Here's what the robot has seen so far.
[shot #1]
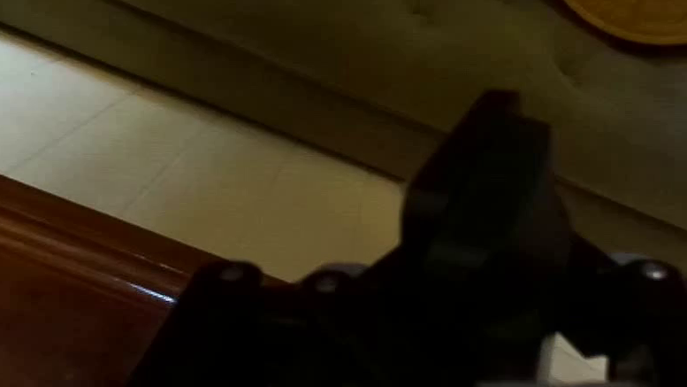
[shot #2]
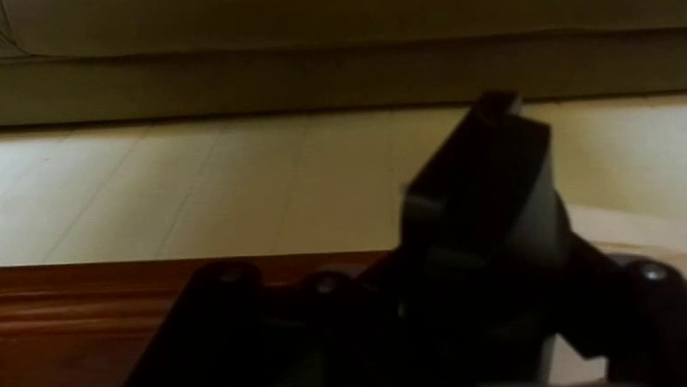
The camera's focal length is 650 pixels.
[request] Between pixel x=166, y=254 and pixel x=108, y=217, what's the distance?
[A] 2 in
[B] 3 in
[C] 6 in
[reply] [B]
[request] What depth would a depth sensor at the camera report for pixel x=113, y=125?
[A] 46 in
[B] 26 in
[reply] [B]
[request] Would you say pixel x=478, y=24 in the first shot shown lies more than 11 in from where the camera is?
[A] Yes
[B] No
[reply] [A]
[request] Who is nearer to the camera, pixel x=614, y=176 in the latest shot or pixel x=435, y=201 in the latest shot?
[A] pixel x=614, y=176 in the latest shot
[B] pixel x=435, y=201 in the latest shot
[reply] [B]
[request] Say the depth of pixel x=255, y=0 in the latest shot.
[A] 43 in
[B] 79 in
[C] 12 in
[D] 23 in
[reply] [D]
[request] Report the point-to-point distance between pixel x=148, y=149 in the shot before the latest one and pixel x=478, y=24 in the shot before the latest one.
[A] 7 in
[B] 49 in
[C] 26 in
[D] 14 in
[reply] [D]
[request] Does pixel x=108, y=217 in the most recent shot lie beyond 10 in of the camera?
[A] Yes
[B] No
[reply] [A]
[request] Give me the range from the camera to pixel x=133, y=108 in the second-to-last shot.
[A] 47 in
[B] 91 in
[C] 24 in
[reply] [C]
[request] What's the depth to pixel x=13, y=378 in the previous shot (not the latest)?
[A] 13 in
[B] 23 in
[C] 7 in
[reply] [A]
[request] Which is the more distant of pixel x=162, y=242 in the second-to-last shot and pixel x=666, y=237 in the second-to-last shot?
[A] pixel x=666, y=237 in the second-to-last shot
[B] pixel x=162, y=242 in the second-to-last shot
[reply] [A]
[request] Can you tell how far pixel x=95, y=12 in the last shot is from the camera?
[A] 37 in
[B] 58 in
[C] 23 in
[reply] [C]
